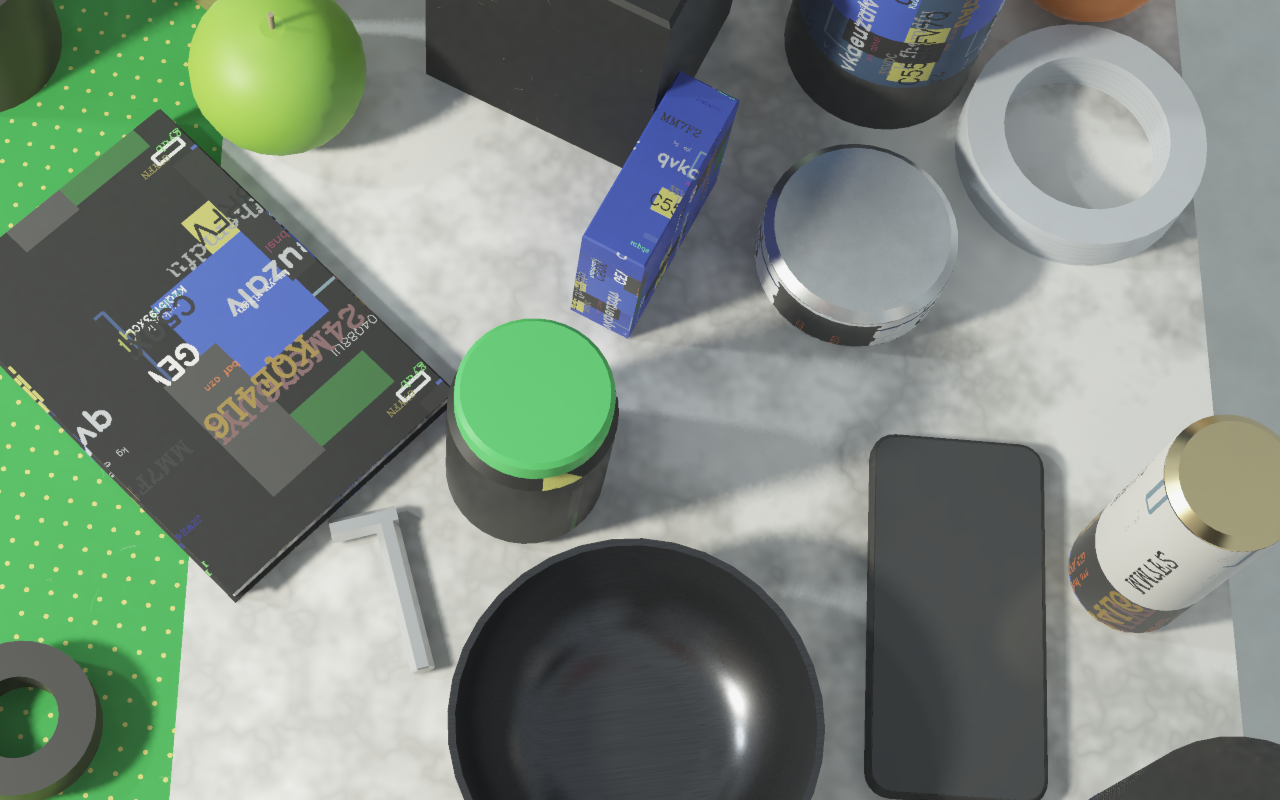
Give the depth of the hex key at (395, 576) relative to the camera. Report lengths in inches. Roughly is fine. Answer in a sentence. Answer: The hex key at (395, 576) appears at a camera distance of 34 inches.
Tell me how far into the scene the phone at (955, 621) sits, measured from the camera. Report lengths in inches. Roughly is fine. Answer in a sentence. Answer: The phone at (955, 621) sits 35 inches from the camera.
i need the depth for point (789, 554)
Report lengths in inches. Roughly is fine. Answer in a sentence. Answer: The camera's distance to point (789, 554) comes out to 35 inches.
